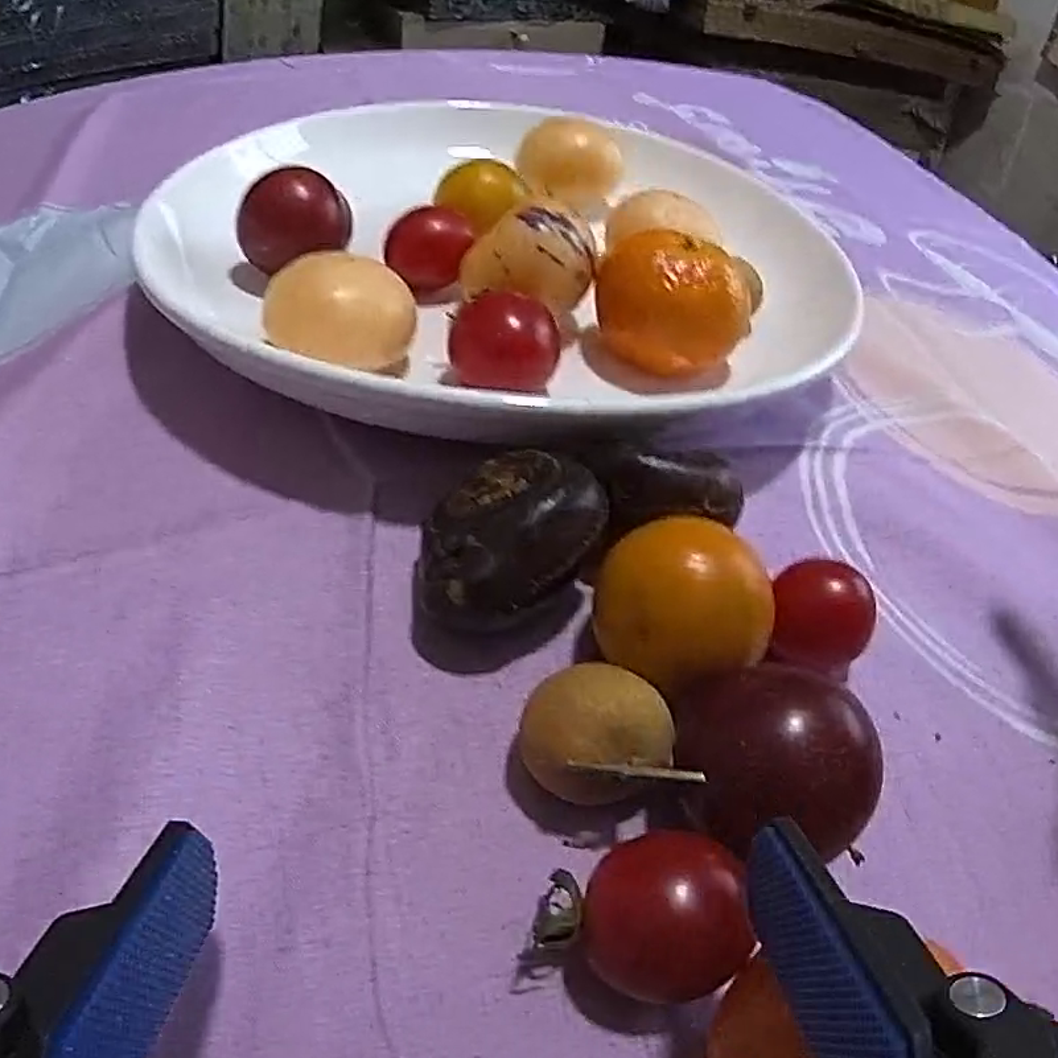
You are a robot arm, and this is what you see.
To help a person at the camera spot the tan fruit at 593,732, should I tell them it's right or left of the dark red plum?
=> left
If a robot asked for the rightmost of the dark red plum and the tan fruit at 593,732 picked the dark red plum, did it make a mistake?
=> no
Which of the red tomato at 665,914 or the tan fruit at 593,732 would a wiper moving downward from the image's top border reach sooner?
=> the tan fruit
